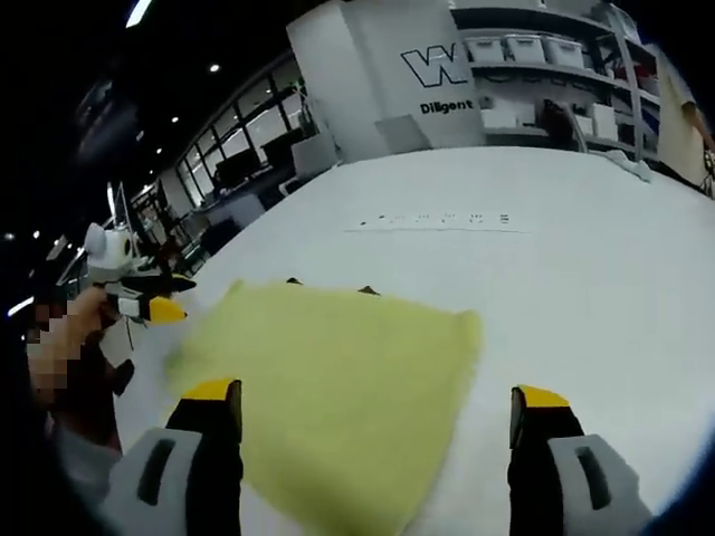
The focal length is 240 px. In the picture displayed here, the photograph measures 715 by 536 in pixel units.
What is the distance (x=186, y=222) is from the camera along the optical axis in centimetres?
338.2

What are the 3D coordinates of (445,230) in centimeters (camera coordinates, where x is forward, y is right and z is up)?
(31.3, 10.4, 6.9)

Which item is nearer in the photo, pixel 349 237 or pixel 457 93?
pixel 349 237

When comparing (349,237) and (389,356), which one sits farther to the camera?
(349,237)

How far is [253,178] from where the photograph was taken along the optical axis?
2.430 m

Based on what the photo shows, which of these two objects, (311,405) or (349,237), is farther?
(349,237)

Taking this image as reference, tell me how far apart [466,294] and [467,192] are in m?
0.269

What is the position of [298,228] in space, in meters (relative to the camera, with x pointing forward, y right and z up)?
(0.488, -0.157, 0.112)

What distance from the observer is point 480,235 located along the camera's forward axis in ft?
0.919

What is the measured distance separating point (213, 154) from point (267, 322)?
5540mm

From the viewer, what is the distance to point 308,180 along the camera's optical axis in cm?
202.9

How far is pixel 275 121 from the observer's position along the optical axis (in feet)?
9.523

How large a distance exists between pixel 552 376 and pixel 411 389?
0.356 feet

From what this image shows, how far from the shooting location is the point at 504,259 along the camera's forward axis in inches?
9.17

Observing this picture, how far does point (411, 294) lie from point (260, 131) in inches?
168.41

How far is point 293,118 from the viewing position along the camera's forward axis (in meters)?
2.812

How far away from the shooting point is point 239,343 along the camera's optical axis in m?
0.247
